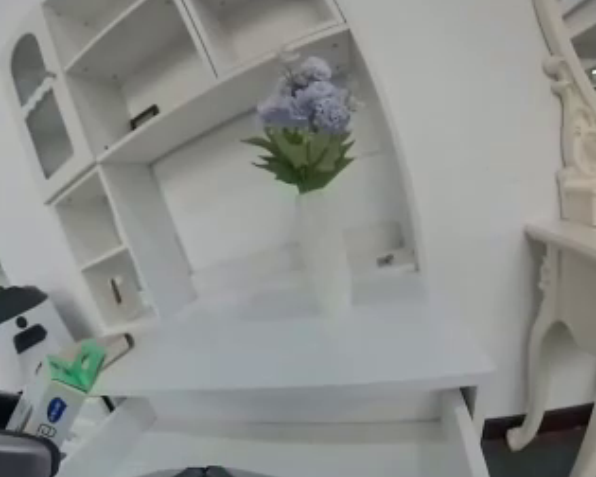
- quick check: the point at <398, 307> or the point at <284, 406> closer to cam?
- The point at <284, 406>.
- Q: distance between the point at <284, 406> and the point at <19, 309>?
- 1.147 m.
- Give me the depth of the point at <218, 222>.
- 0.917 m.
- What depth would a depth sensor at the camera report for the point at <366, 281>?
- 0.633 m.
- If I'm looking through this camera, how far away is the point at <74, 150>?
- 0.675 m.
- How much distance separates the camera from the point at <19, 309>?
- 0.774 m.
- Give me the direct distance from the point at <74, 150> to the point at <398, 307>.
- 0.889 m.
- In this picture, how far from the camera is the point at <84, 258>?
- 0.796 m.
